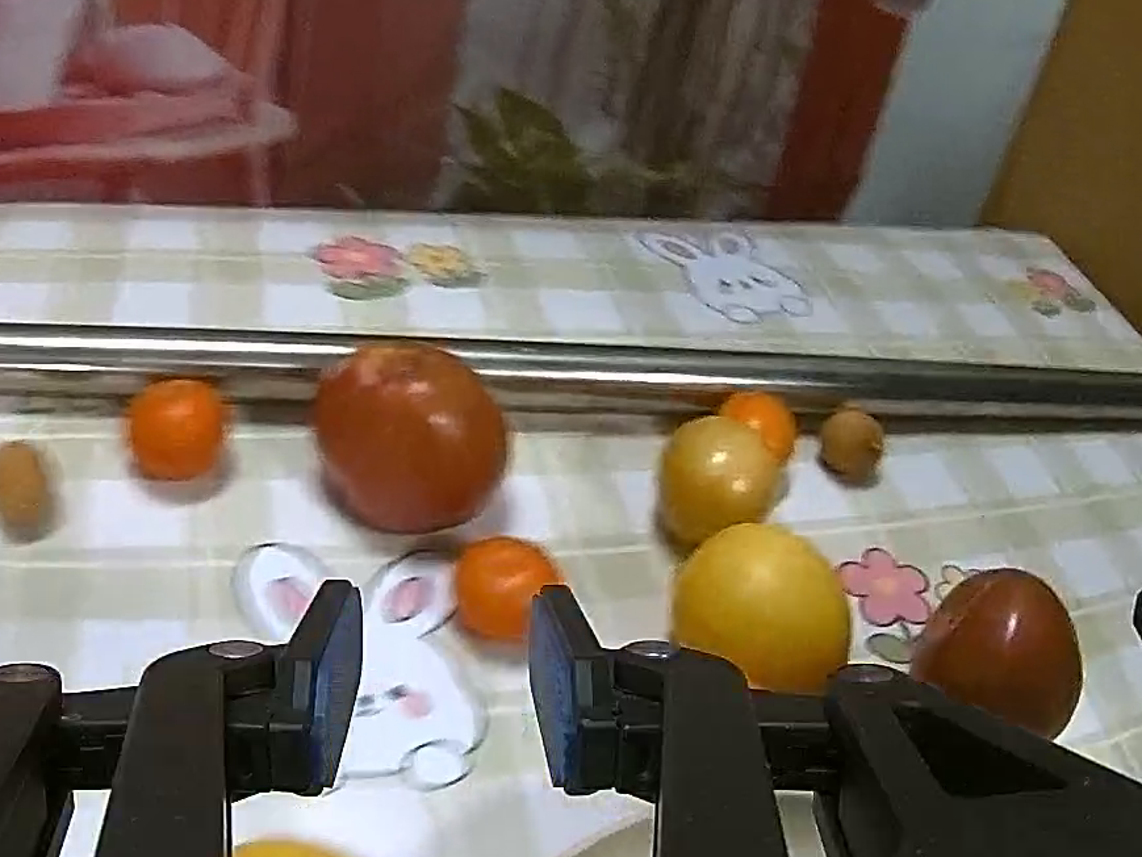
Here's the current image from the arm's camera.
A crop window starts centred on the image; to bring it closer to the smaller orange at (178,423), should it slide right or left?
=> Left.
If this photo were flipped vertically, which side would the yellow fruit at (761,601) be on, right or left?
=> Right.
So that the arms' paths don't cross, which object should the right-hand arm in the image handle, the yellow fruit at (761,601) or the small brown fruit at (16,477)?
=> The yellow fruit.
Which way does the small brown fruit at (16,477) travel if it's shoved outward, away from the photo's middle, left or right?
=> Left.
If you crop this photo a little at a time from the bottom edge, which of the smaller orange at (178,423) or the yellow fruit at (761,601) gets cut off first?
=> The yellow fruit.
